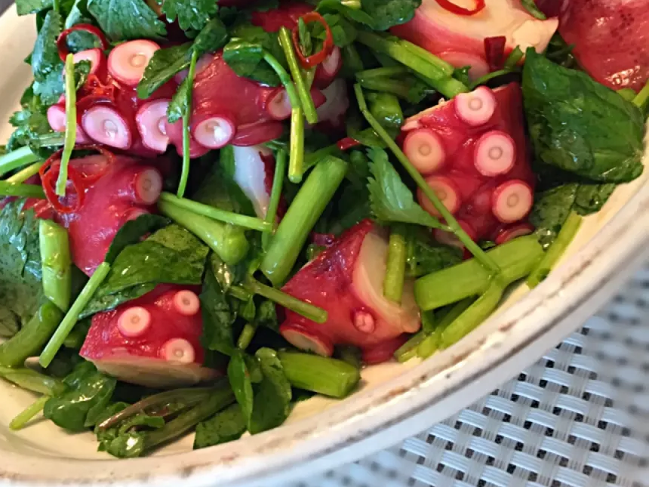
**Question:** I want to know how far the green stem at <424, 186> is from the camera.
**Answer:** 345 mm.

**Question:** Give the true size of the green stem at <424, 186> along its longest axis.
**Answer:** 60 mm.

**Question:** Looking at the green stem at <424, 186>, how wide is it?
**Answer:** 2 mm.

